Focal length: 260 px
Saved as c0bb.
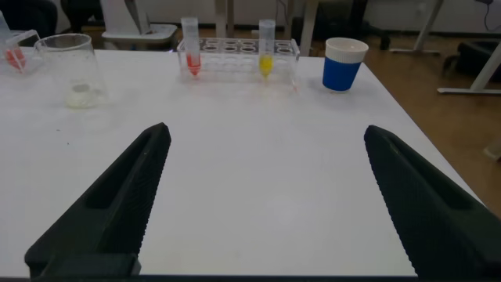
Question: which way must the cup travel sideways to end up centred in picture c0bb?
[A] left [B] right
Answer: [A]

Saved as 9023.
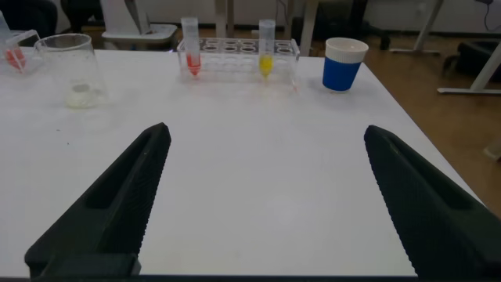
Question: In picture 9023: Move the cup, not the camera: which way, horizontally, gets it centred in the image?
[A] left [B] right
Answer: [A]

